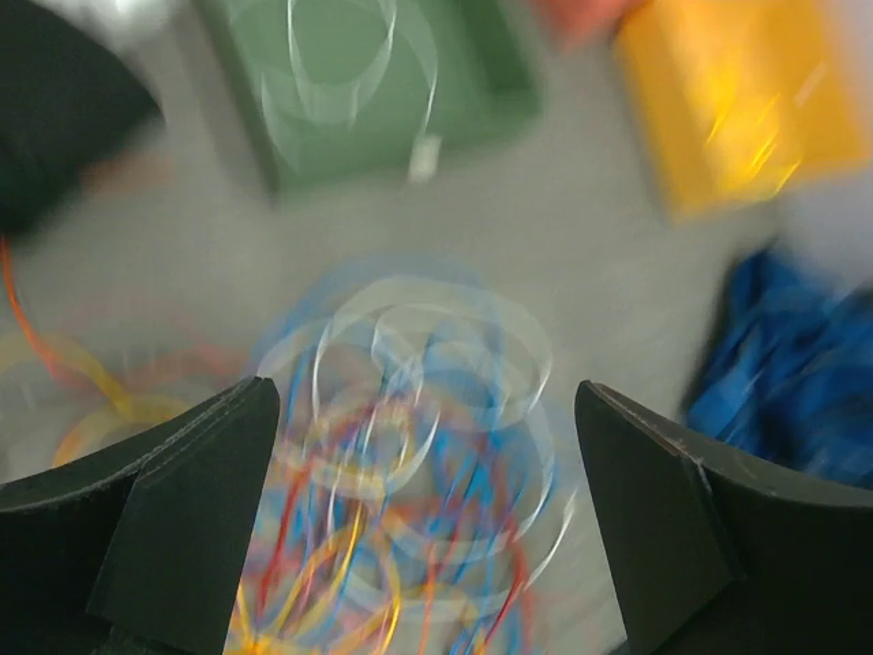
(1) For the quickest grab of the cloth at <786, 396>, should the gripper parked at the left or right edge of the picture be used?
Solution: Right.
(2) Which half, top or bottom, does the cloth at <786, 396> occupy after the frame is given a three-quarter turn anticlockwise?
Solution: Bottom.
